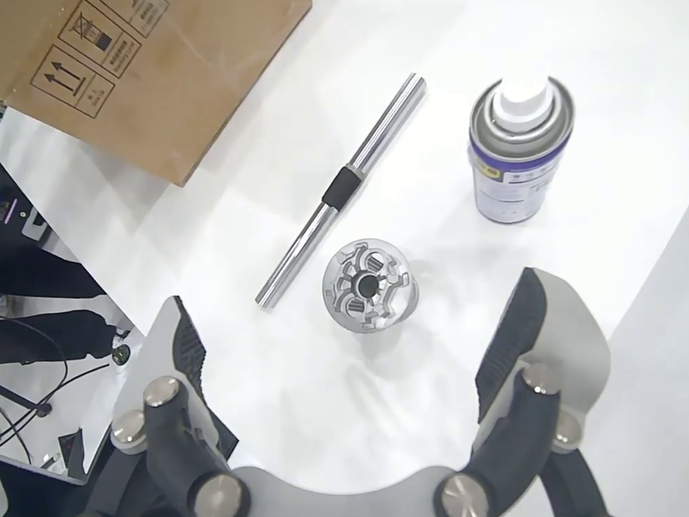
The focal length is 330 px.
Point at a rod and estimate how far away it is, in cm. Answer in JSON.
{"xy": [340, 189], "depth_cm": 27.0}
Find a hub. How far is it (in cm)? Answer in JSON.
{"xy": [370, 295], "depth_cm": 20.4}
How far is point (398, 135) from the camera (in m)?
0.277
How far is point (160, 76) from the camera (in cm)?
27.4
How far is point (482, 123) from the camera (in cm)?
15.2
